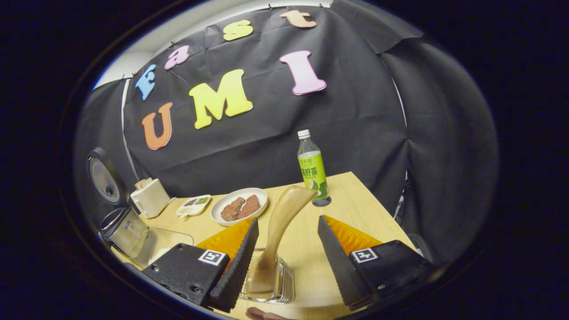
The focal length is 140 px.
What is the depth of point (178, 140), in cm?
67.1
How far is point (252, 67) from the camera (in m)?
0.581
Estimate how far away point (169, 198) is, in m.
0.614
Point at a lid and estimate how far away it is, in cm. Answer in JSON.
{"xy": [303, 134], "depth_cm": 36.6}
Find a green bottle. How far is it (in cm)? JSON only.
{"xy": [311, 162], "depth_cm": 36.9}
